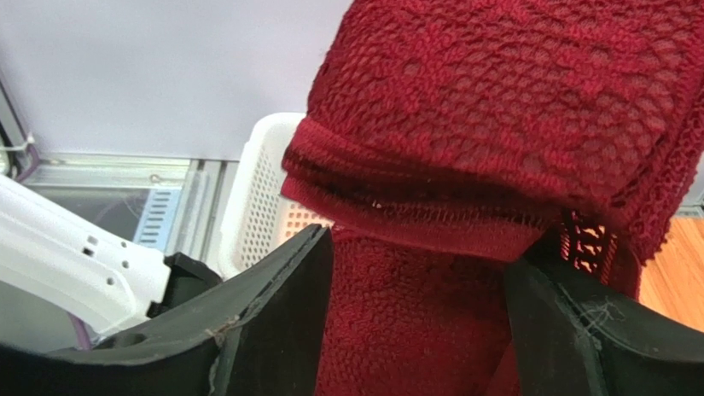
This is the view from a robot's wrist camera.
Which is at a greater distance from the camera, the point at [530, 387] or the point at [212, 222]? The point at [212, 222].
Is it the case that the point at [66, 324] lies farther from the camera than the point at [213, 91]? No.
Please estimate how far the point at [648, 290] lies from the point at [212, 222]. 0.566 metres.
